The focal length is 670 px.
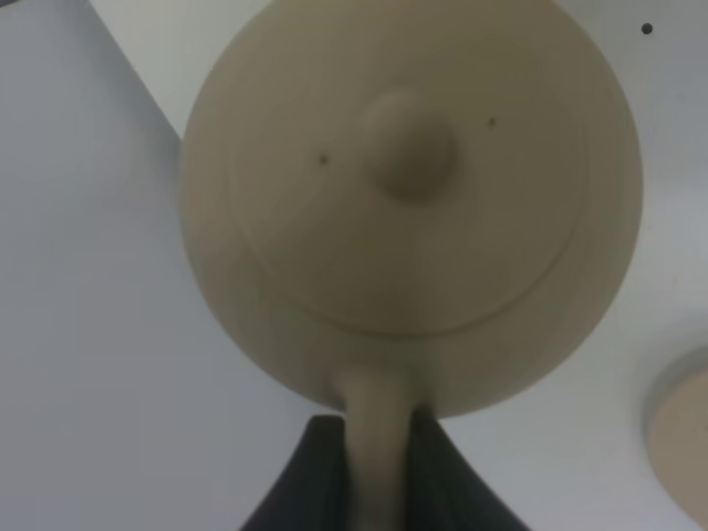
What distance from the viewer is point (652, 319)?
9.14 inches

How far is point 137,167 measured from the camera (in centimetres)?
28.1

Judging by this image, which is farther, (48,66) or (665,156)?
(48,66)

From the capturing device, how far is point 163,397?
29.8 cm

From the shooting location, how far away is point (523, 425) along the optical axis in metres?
0.274

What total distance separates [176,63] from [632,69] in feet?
0.541

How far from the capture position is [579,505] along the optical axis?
0.927ft

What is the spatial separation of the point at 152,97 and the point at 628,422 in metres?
0.227

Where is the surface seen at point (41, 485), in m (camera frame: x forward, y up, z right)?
(0.286, -0.093, -0.131)

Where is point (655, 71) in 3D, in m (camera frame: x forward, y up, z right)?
(0.195, 0.055, 0.087)

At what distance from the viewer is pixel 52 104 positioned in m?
0.269

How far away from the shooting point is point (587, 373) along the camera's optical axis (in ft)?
0.828

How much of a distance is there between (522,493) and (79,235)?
21.7cm

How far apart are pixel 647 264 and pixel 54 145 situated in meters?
0.226

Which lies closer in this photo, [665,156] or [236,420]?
[665,156]

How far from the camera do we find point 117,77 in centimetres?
27.4
